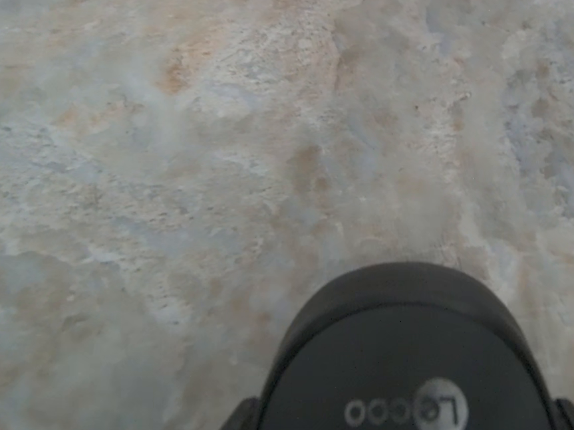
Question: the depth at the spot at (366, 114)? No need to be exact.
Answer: 15cm.

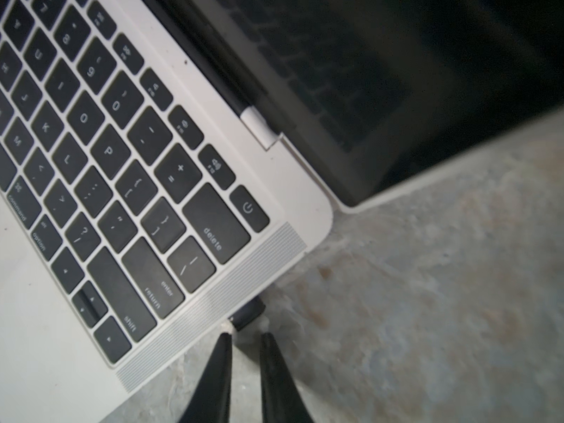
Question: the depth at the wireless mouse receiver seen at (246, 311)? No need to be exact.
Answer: 10cm.

